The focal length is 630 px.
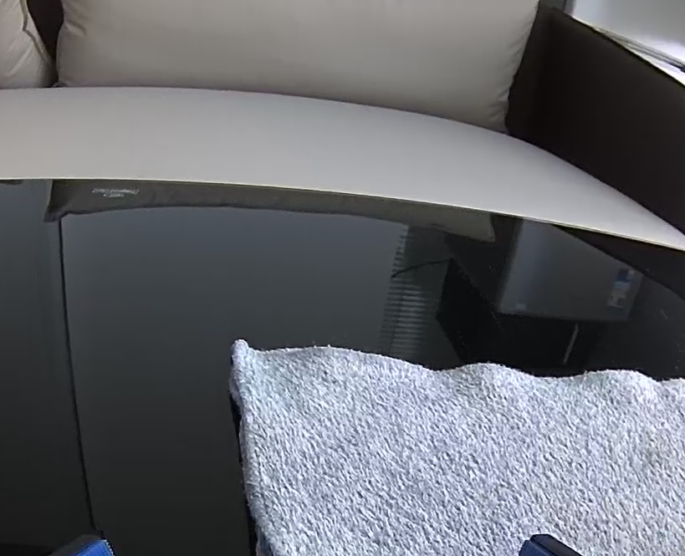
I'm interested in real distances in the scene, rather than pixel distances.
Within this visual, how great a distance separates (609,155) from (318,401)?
39.65 inches

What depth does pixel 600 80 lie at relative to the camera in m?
1.12

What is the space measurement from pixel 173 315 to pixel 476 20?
1079 mm

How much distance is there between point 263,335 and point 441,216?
24.8 centimetres

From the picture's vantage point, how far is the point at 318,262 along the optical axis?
1.291ft

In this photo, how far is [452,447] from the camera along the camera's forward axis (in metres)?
0.24

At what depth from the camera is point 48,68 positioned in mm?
1164

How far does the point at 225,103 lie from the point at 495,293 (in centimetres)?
70.9

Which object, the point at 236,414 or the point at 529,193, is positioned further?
the point at 529,193

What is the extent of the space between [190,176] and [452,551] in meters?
0.48

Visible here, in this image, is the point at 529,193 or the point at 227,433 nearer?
the point at 227,433

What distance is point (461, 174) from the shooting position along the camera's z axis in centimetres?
79.5

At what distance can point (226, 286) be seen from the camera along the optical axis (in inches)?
13.71

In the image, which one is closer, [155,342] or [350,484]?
[350,484]

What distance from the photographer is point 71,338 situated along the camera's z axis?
281mm

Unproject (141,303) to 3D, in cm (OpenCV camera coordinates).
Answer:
(-10.5, 1.2, 31.9)

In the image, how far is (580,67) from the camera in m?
1.18

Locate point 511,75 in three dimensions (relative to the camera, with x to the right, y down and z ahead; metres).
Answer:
(0.361, -0.449, 1.282)

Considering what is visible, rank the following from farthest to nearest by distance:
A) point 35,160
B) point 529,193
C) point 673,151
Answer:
point 673,151 → point 529,193 → point 35,160

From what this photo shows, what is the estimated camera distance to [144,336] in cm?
29.1

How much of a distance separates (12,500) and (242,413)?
9.7 centimetres

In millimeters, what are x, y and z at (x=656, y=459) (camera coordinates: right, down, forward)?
(146, 78, 256)

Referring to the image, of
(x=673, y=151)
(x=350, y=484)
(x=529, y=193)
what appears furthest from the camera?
(x=673, y=151)
